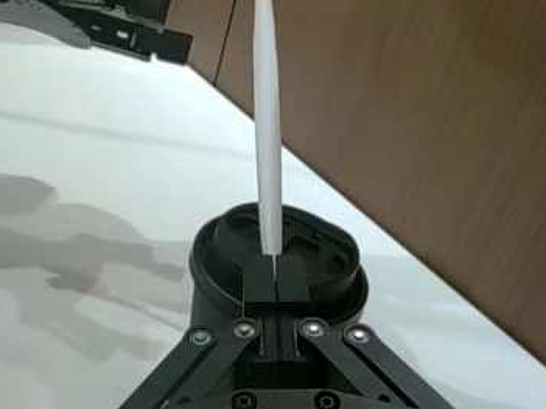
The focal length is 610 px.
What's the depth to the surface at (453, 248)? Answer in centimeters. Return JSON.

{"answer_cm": 51.6}

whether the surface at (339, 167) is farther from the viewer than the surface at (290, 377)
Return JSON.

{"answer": true}

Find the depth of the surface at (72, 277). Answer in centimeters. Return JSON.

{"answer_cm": 40.1}

